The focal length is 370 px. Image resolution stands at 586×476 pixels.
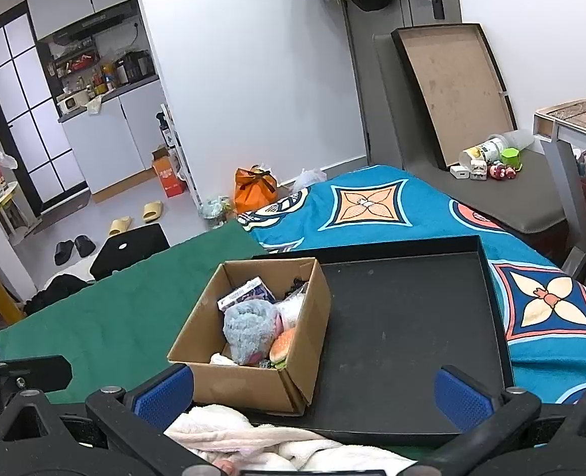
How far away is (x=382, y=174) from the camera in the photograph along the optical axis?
890 millimetres

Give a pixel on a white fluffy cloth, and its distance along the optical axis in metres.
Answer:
(252, 441), 0.334 metres

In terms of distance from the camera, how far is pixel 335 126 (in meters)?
1.886

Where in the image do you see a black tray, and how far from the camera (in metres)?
[408,327], 0.490 metres

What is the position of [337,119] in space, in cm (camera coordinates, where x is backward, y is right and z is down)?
(-186.7, 22.0, -61.5)

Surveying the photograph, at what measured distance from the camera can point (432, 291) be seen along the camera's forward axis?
0.533m

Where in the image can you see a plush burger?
(283, 345)

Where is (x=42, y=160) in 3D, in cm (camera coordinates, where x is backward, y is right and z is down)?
(-273.7, -221.5, -74.0)

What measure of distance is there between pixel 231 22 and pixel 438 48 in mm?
975

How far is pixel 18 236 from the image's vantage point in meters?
2.598

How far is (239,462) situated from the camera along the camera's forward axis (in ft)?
1.109

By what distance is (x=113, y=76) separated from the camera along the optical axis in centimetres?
255.4

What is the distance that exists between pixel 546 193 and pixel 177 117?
152.9 cm

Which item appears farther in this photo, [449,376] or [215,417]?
[215,417]

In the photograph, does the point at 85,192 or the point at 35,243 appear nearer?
the point at 35,243

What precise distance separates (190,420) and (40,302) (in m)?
1.294

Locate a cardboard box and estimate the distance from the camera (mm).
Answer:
[247,388], 389 mm

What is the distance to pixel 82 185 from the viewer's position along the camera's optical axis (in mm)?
2967

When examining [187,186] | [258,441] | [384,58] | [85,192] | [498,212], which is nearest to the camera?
[258,441]

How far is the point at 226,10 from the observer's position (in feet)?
4.723

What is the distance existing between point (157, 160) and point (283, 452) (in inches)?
85.36
